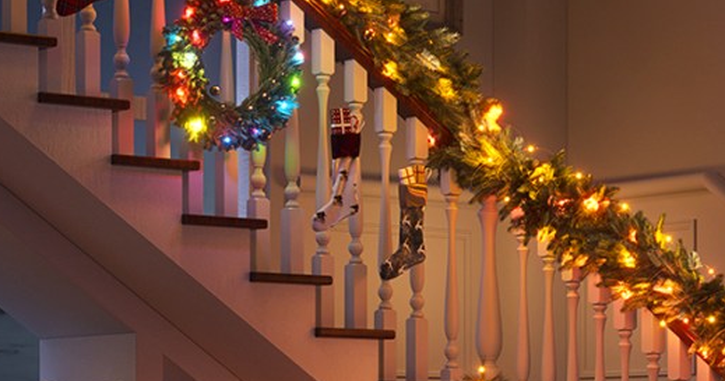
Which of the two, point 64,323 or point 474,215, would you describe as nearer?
point 64,323

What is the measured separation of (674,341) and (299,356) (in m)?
1.05

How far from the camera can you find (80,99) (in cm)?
469

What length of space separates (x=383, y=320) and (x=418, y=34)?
830mm

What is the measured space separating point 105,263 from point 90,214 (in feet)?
1.10

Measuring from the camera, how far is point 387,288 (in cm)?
506

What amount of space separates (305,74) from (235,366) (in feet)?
5.39

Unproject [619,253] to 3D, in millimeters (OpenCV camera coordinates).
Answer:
(707, 173, 4853)

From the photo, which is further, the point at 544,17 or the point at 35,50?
the point at 544,17

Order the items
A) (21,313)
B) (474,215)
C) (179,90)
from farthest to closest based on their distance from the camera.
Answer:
(474,215) → (21,313) → (179,90)

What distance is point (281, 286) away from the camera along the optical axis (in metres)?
5.00

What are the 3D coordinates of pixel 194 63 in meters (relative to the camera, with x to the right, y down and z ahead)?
(-0.44, -0.34, 4.72)

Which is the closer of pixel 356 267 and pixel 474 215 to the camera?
pixel 356 267

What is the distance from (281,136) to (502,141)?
1559mm

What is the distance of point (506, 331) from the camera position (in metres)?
7.12

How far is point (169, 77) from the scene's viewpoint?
471 cm

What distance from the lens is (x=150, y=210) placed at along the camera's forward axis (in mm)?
4802

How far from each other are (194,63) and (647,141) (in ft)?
8.92

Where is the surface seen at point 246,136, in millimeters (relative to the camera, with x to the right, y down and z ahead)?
(-312, -147, 4807)

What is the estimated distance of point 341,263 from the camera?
21.7 feet

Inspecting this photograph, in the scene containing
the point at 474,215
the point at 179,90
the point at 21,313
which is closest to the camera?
the point at 179,90

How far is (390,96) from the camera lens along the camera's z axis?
5024 millimetres

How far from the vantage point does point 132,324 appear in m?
5.27
